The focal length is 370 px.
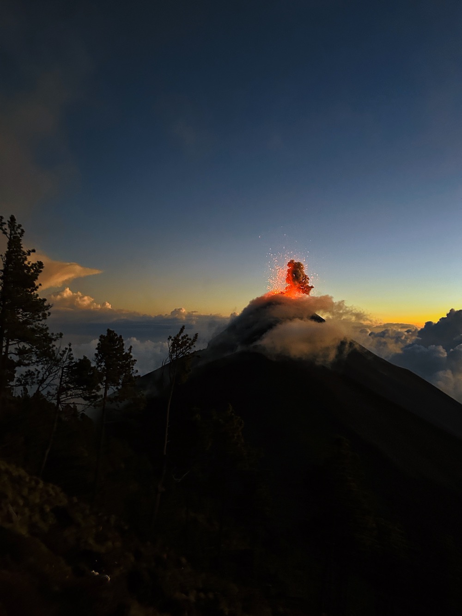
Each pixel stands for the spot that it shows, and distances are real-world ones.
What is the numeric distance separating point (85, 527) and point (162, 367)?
46.9 feet

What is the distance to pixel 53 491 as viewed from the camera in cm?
1898

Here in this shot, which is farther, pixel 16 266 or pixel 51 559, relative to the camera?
pixel 16 266

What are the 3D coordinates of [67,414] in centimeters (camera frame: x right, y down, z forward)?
(-1403, 913, 3159)

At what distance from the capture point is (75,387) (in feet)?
103

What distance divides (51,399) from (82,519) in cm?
1518

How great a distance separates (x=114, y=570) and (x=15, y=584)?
600 cm

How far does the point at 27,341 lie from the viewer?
25172 millimetres

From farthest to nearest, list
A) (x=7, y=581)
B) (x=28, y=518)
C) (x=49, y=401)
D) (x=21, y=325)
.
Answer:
(x=49, y=401)
(x=21, y=325)
(x=28, y=518)
(x=7, y=581)

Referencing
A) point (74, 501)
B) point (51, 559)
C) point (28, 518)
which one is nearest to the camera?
point (51, 559)

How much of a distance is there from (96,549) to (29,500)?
4135 mm

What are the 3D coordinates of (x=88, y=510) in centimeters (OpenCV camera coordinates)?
(-750, 1063, 1928)

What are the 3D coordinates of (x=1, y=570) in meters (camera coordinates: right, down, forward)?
(-5.17, 5.90, 8.27)

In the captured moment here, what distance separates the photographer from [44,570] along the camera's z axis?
29.8ft

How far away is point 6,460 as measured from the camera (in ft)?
82.9

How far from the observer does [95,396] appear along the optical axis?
3194 centimetres

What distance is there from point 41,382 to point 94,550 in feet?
67.7

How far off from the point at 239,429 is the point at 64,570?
3169cm

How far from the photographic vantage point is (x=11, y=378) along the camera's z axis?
92.2ft

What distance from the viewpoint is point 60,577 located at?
9078mm

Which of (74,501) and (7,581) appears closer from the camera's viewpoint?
(7,581)

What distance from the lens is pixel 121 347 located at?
3366 cm

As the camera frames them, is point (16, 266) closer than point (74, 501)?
No
